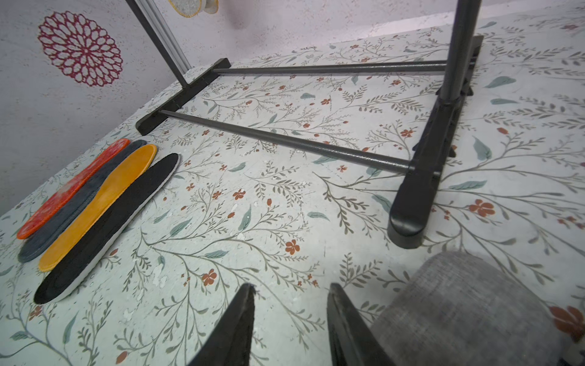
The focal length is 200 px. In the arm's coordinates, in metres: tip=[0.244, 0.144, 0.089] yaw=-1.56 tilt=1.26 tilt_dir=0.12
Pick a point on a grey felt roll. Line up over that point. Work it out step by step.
Grey felt roll: pixel (468, 304)
Going straight down, the gripper lands at: (325, 333)
Error right in the image ≈ 0.086 m
Error up in the image ≈ 0.003 m
Image right, in the arm's axes = (cos(yaw), sin(yaw)) = (cos(-1.56), sin(-1.56)) = (0.011, -1.000)
Image up, in the arm's axes = (-sin(yaw), cos(yaw)) = (1.000, 0.011)
Move = error right × image right + error up × image up = 0.086 × (0.011, -1.000) + 0.003 × (1.000, 0.011) = (0.004, -0.086) m
Target = tip + move = (0.244, 0.144) + (0.004, -0.086) = (0.248, 0.058) m
Length of the move = √(0.004² + (-0.086)²) = 0.086 m
Lined up before the move (within 0.02 m)? 0.086 ≥ 0.02, so no
